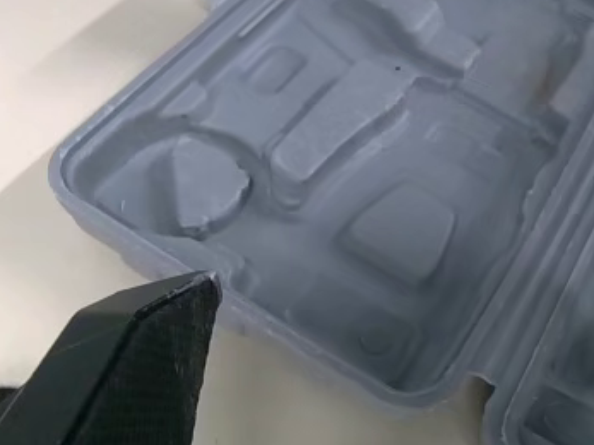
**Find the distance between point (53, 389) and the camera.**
approx. 6.7 cm

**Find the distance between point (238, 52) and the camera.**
approx. 21.5 cm

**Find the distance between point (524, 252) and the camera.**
approx. 18.1 cm

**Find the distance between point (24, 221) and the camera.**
approx. 19.1 cm

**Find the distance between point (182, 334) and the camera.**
approx. 9.0 cm

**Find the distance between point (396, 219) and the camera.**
approx. 19.0 cm

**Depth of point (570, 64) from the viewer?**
approx. 22.4 cm

